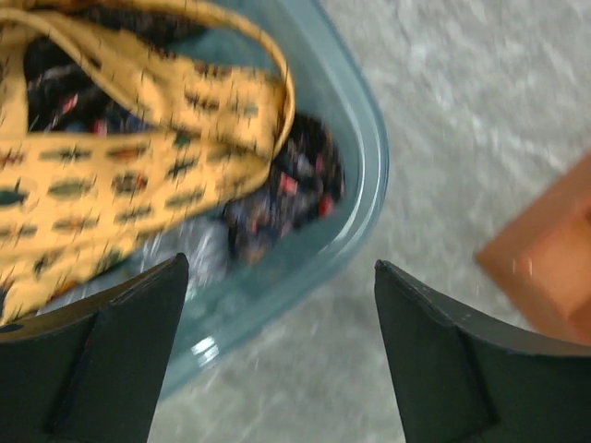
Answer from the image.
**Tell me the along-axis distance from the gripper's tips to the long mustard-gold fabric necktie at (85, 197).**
approximately 7.2 cm

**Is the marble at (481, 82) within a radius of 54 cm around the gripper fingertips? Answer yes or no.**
yes

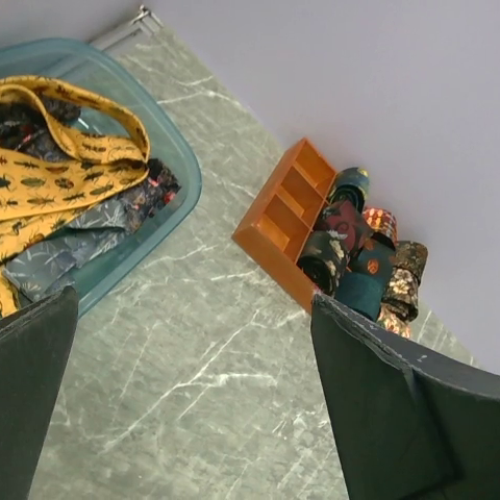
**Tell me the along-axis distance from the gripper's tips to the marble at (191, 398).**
approximately 9.1 cm

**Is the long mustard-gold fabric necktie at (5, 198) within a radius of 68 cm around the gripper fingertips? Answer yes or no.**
yes

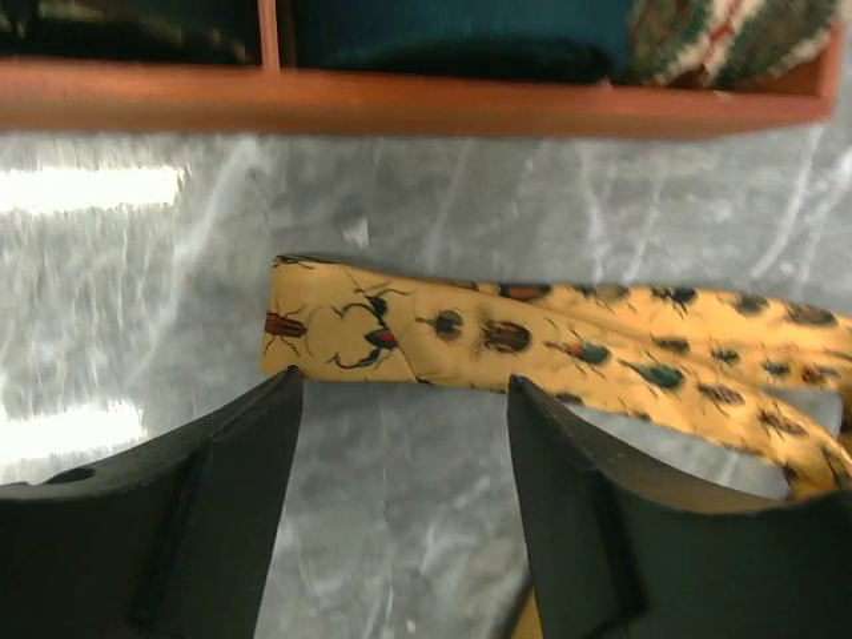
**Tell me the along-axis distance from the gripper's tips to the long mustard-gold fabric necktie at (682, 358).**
approximately 4.5 cm

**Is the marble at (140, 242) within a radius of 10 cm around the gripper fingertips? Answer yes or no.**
yes

